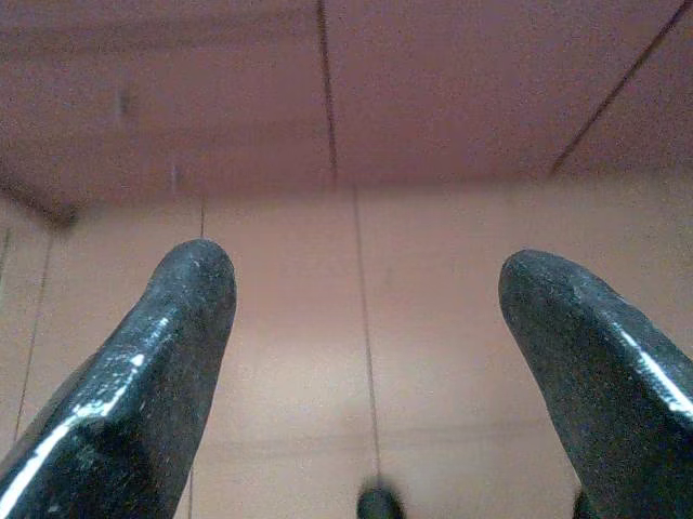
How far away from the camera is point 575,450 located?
0.252 feet

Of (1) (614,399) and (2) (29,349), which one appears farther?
(2) (29,349)

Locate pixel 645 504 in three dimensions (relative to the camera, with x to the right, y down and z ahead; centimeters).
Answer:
(4.1, 3.5, 6.1)

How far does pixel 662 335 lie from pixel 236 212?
2.727ft

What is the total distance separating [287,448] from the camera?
68.7cm

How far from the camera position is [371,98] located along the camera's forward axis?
2.023ft

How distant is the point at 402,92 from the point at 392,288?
333 mm

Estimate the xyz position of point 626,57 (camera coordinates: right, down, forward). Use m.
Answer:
(0.364, -0.265, 0.577)

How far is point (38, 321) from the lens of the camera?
2.587 feet

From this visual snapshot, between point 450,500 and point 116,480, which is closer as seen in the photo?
point 116,480

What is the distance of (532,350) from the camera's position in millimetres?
90

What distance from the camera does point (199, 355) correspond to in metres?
0.077

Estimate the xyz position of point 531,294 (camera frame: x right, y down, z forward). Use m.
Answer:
(0.036, 0.008, 0.088)

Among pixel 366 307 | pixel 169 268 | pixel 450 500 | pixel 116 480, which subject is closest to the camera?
pixel 116 480

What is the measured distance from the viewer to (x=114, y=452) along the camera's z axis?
0.055 meters

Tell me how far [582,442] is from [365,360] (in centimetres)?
67.5

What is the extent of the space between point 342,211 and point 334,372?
0.987 feet

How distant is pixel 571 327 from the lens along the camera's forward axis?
7.5 cm

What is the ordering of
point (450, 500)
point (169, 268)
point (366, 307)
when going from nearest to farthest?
1. point (169, 268)
2. point (450, 500)
3. point (366, 307)

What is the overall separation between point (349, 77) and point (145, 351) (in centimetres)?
56.9

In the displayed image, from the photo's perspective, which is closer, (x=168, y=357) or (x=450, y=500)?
(x=168, y=357)

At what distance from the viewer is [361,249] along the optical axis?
2.650 ft

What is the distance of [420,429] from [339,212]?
0.411 metres
